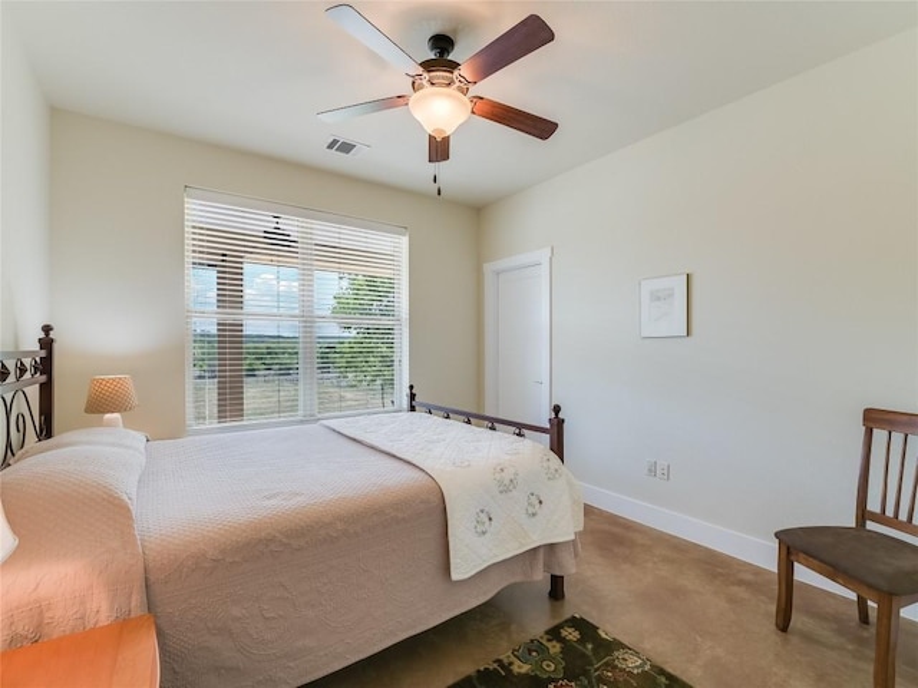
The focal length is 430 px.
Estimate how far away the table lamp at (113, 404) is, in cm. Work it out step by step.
Endpoints: (85, 401), (136, 401)
Physical size ~ 29.6 cm
Size in the image = 136 - 85 = 51 px
Distance = focal length * physical size / size in the image = 430 * 29.6 / 51 = 249.6 cm
